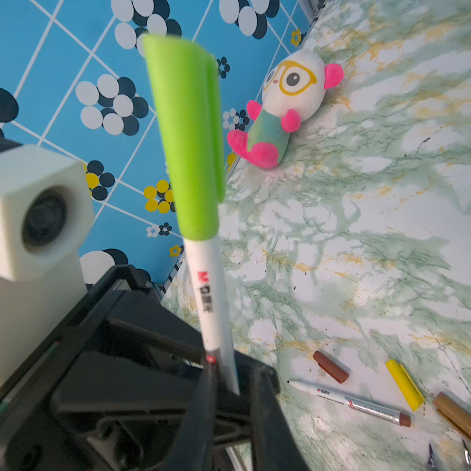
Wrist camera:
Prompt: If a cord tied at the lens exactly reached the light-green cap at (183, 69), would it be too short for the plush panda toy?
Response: yes

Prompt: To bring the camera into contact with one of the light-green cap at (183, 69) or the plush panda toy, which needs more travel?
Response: the plush panda toy

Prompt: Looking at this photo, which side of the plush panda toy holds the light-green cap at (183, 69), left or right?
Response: left

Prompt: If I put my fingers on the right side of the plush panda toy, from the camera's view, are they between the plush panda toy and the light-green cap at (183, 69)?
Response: no

